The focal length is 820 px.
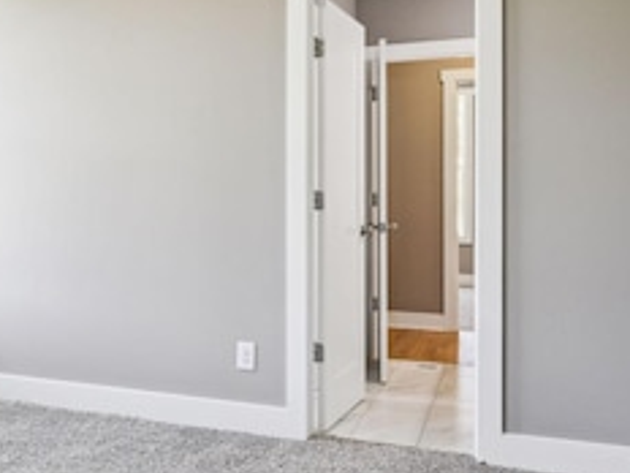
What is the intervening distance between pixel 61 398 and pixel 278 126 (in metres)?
1.69

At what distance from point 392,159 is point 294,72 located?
3460 millimetres

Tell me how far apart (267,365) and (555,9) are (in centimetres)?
184

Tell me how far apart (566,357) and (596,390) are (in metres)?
0.15

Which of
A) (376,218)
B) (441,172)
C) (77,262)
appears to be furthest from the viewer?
(441,172)

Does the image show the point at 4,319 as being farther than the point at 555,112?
Yes

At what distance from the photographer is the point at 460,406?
432cm

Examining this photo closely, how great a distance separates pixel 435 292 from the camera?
6893 mm

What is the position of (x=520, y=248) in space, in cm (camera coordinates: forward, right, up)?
(331, 75, -4)

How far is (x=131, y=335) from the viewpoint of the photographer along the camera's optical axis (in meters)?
3.81

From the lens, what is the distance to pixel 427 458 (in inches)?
134

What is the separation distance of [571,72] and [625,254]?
0.69 metres

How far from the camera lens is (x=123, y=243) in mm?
3807

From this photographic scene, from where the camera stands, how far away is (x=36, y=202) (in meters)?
3.91

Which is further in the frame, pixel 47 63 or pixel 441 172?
pixel 441 172

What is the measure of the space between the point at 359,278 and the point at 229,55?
4.40ft

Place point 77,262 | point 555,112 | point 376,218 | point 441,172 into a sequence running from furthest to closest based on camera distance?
1. point 441,172
2. point 376,218
3. point 77,262
4. point 555,112

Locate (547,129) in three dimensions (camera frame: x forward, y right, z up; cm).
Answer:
(327, 84, 41)

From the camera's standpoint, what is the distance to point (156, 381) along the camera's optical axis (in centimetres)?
378

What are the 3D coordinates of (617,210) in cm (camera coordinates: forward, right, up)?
(320, 107, 10)

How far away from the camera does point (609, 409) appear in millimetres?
3235

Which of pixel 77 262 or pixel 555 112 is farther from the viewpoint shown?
pixel 77 262

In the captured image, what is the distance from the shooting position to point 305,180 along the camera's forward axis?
11.7 ft
